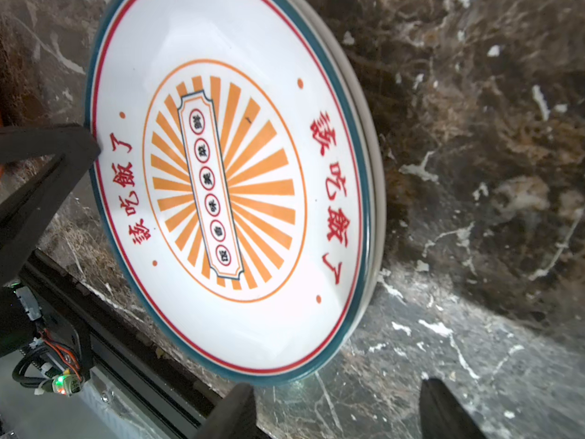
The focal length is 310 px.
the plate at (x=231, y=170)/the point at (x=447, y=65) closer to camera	the point at (x=447, y=65)
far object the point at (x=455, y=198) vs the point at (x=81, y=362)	the point at (x=81, y=362)
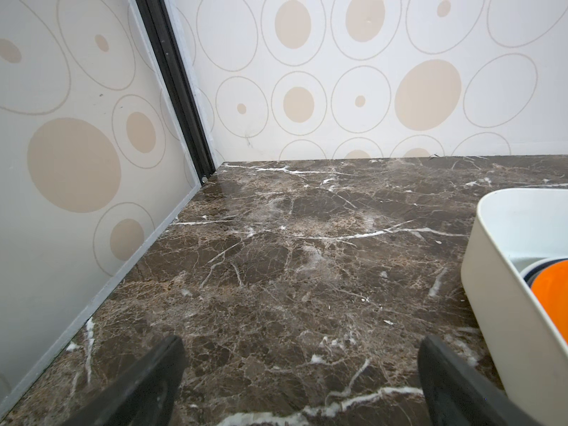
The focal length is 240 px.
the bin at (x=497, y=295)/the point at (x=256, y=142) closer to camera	the bin at (x=497, y=295)
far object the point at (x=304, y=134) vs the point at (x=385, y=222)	the point at (x=304, y=134)
